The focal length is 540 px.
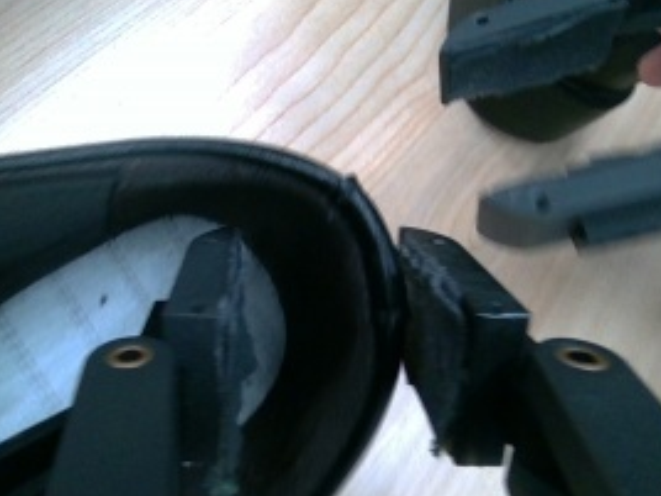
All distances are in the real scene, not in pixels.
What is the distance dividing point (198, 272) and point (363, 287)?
38 millimetres

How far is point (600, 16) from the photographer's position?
0.424 feet

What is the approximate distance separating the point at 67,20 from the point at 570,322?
232 millimetres

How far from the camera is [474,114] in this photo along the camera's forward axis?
24.7cm

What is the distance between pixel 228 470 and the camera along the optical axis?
74 mm

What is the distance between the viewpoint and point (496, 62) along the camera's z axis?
5.41 inches

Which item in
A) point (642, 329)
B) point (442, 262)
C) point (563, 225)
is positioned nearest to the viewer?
point (442, 262)

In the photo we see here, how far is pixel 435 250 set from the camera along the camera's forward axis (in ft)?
0.33

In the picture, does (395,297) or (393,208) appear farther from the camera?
(393,208)

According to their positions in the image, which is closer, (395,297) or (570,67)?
(395,297)

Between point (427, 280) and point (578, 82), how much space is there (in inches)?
6.72

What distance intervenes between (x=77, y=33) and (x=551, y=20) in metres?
0.14

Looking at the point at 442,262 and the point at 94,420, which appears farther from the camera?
the point at 442,262

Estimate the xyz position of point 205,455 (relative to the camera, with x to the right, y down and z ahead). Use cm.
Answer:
(-1.7, 2.9, 7.3)

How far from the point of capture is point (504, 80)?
142mm

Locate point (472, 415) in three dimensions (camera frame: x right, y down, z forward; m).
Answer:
(0.020, 0.024, 0.080)

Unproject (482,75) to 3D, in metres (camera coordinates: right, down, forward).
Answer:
(0.037, -0.043, 0.140)

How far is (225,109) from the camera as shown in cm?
19.0

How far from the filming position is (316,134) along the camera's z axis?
20.6cm

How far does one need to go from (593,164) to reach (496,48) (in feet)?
0.12

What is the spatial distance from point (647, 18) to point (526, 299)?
0.410 ft

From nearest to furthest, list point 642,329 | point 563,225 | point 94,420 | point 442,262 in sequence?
point 94,420, point 442,262, point 563,225, point 642,329

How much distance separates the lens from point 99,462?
0.05 meters
